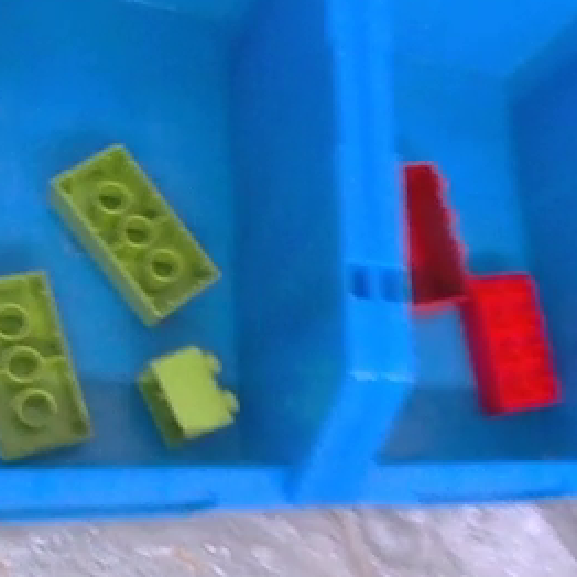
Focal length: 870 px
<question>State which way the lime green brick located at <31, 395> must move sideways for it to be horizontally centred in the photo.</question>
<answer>Right</answer>
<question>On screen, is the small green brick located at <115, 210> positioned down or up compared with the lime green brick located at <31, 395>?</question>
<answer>Up</answer>
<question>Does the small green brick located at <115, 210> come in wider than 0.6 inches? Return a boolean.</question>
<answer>True</answer>
